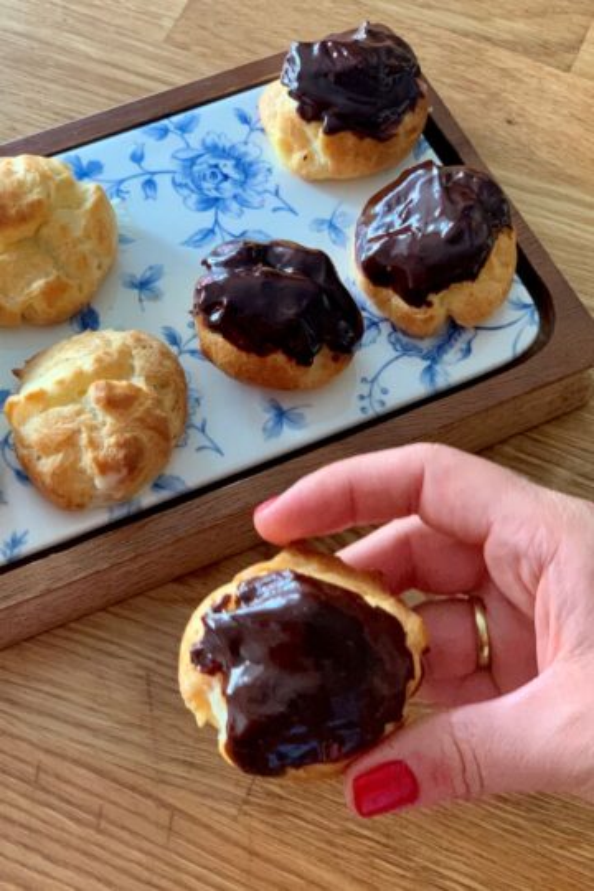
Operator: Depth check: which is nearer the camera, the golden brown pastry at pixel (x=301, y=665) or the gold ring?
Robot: the golden brown pastry
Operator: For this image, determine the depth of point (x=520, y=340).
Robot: approximately 478 millimeters
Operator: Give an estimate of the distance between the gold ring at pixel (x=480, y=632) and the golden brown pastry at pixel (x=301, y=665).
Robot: approximately 86 millimeters
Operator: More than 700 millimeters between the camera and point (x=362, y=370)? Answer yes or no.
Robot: no
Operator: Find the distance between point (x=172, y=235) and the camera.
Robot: approximately 498 millimeters
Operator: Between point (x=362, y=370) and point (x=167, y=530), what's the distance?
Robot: approximately 79 millimeters
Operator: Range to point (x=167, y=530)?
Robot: approximately 443 millimeters
